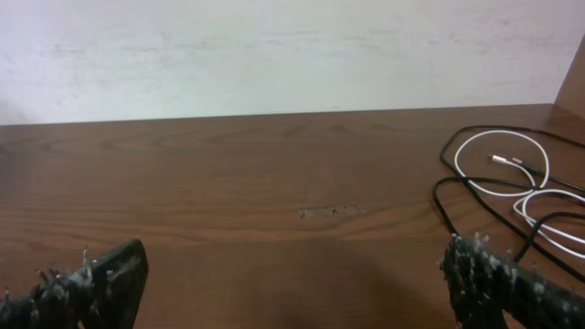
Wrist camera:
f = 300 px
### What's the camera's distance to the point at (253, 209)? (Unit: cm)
Around 36.5 centimeters.

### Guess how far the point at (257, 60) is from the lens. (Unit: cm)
Around 55.7 centimeters.

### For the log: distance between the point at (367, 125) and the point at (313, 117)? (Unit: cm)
Approximately 10.9 centimeters.

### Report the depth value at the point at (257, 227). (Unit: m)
About 0.338 meters.

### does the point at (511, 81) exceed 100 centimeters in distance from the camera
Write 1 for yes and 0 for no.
0

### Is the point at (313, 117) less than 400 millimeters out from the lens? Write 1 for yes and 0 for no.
0

